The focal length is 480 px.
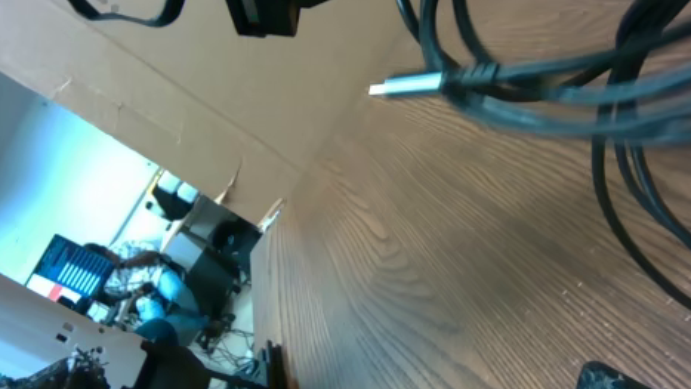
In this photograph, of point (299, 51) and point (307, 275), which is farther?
point (299, 51)

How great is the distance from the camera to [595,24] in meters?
0.424

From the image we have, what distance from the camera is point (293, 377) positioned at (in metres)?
0.526

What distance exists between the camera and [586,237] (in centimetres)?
30.4

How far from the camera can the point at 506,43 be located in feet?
1.783

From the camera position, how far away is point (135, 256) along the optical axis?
11.702 ft

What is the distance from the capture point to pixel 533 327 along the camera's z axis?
299 mm

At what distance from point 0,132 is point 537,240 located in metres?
3.851

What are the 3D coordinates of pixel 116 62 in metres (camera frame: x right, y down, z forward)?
(-0.400, -0.230, 0.840)

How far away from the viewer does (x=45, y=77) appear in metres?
0.823

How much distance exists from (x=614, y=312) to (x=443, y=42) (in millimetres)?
516

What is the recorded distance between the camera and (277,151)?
0.946m

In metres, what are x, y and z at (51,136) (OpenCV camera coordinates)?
(-2.052, -0.401, 3.331)

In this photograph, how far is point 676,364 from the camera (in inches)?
8.69

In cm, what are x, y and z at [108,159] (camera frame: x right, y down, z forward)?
(-171.1, -25.6, 346.2)

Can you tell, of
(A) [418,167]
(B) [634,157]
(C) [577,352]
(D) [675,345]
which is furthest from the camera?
(A) [418,167]

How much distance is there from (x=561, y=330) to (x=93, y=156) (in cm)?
371.2

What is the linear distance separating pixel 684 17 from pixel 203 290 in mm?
3467

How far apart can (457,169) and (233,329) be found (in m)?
3.077

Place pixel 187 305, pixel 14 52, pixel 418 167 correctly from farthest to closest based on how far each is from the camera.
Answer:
pixel 187 305 > pixel 14 52 > pixel 418 167

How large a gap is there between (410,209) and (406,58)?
386 millimetres

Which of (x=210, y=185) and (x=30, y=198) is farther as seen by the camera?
(x=30, y=198)

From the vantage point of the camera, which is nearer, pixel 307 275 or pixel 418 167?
pixel 418 167
